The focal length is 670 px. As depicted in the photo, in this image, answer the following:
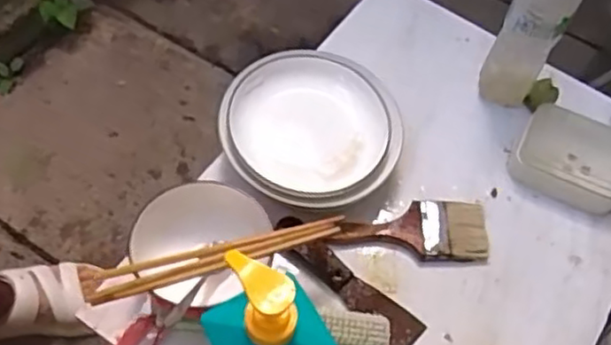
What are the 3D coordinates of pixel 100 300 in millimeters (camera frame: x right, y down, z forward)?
(-180, 114, 586)

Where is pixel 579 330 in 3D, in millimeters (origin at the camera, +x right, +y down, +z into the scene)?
(284, 164, 675)

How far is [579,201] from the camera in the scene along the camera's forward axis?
0.755 meters

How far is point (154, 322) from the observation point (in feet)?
2.148

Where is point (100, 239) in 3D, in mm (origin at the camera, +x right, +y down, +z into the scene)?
(-344, 116, 1127)

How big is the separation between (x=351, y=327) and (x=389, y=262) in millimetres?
92

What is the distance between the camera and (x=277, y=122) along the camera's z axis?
0.734 m

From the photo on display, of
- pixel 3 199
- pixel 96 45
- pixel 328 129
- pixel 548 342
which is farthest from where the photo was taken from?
pixel 96 45

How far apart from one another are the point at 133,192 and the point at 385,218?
60.4 cm

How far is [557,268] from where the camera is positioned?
71.8 centimetres

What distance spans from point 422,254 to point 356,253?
7.3cm

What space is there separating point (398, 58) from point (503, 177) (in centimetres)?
20.4

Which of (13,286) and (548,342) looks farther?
(13,286)

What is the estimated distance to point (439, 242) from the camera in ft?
2.326

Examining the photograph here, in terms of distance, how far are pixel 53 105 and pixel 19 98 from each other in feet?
0.197

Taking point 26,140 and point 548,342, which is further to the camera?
point 26,140

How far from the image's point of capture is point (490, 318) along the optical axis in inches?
26.82

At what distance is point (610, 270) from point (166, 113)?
2.788 feet

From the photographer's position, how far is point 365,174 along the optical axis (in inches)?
27.61

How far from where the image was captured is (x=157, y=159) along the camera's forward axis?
122.2 centimetres

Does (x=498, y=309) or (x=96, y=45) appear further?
(x=96, y=45)

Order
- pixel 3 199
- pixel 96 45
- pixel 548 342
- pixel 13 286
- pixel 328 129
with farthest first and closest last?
1. pixel 96 45
2. pixel 3 199
3. pixel 13 286
4. pixel 328 129
5. pixel 548 342

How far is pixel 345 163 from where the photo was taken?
711mm
